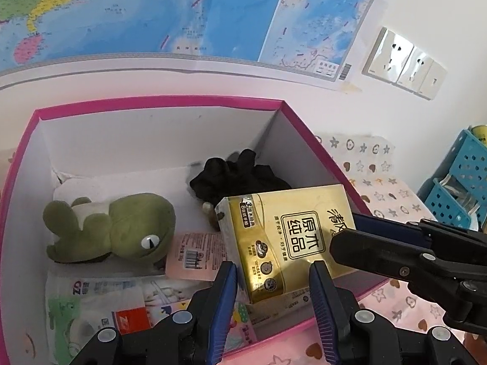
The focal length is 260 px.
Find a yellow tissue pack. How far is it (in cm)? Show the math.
Position in the image: (276, 233)
Edge pixels: (278, 191), (302, 287)
Size in pixels = √((302 − 278)² + (287 − 191)²) = 99 px
Real size ≈ 5.0 cm
Depth = focal length × real size ÷ size in pixels = 260 × 5.0 ÷ 99 = 13.1 cm
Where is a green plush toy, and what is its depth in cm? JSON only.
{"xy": [134, 227], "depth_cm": 18.9}
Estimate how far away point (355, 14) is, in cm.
27.2
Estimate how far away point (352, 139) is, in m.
0.446
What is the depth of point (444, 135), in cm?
63.2
